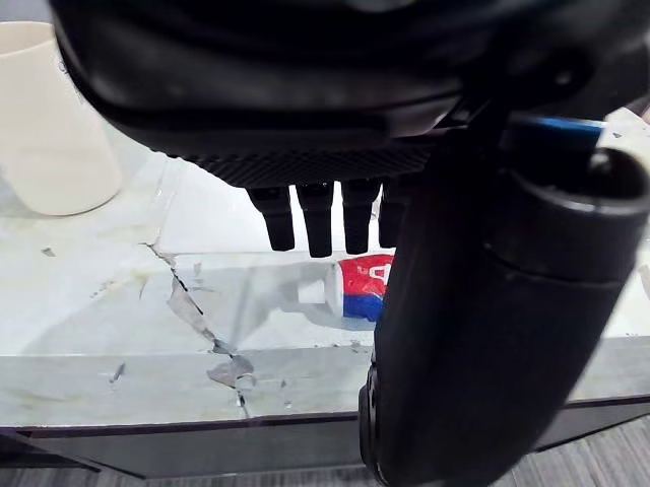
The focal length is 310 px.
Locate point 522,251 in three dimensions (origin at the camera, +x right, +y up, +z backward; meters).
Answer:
(0.023, 0.001, -0.039)

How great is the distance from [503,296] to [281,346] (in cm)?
16.3

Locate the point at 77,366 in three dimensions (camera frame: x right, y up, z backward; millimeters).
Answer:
(-158, -66, -183)

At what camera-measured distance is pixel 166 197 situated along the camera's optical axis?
26.4cm

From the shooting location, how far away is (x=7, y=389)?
0.660ft

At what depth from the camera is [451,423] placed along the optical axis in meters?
0.056

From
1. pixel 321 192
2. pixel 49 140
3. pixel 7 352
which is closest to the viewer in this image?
pixel 321 192

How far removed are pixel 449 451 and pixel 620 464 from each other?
1.240m

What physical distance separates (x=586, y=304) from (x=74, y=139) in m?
0.300

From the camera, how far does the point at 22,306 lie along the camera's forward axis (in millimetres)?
187

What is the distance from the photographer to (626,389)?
0.289 m

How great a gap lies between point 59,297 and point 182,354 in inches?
3.60

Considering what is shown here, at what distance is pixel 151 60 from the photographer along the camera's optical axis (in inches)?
1.63

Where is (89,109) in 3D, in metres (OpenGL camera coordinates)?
(-0.188, 0.111, -0.228)

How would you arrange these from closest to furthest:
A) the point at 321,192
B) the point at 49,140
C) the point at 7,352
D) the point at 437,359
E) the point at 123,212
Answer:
the point at 437,359
the point at 321,192
the point at 7,352
the point at 49,140
the point at 123,212

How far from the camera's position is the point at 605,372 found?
250 millimetres

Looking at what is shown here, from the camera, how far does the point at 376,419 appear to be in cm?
7.2

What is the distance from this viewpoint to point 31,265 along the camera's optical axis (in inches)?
8.13

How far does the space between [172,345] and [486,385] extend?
18.4cm

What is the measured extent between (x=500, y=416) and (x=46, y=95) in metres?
0.288

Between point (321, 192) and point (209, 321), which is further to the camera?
point (209, 321)

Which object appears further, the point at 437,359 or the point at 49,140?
the point at 49,140
